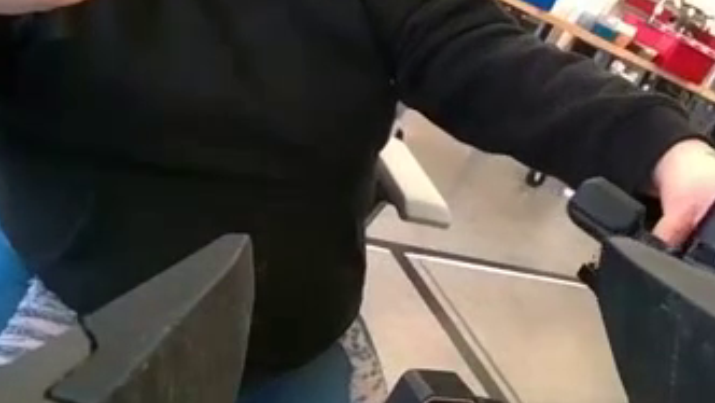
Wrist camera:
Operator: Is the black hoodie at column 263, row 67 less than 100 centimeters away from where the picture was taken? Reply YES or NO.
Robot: YES
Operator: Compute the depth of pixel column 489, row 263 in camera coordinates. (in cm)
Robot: 307.1
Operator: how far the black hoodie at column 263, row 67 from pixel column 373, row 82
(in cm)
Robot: 10.2
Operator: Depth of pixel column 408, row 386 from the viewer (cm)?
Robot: 43.3
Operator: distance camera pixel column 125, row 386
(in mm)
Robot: 65
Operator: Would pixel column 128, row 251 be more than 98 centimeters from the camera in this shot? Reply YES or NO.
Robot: NO
